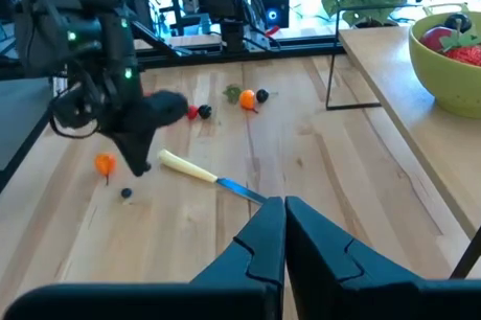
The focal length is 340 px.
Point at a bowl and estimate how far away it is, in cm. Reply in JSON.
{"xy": [479, 92], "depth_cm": 28.6}
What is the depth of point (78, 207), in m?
0.463
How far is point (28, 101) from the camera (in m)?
0.732
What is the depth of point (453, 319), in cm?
3.5
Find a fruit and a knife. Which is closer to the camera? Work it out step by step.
Fruit: at (458, 21), depth: about 33.4 cm
Knife: at (177, 163), depth: about 51.1 cm
Comparison: 33.4 < 51.1
Closer: fruit
